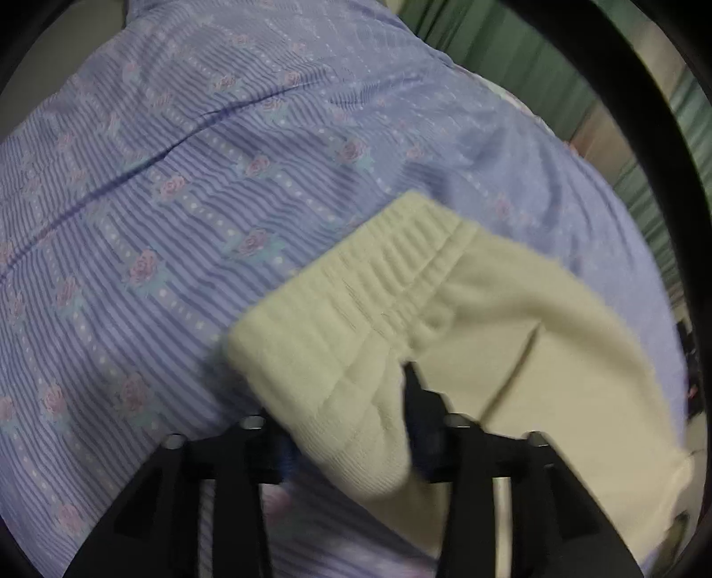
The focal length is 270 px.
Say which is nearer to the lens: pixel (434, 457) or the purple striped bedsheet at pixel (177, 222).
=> pixel (434, 457)
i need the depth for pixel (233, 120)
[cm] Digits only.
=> 16.8
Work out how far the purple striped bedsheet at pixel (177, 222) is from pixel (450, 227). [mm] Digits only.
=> 157
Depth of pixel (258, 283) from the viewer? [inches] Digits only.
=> 5.2
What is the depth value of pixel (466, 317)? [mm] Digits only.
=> 116
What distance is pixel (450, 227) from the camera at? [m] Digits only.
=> 0.130
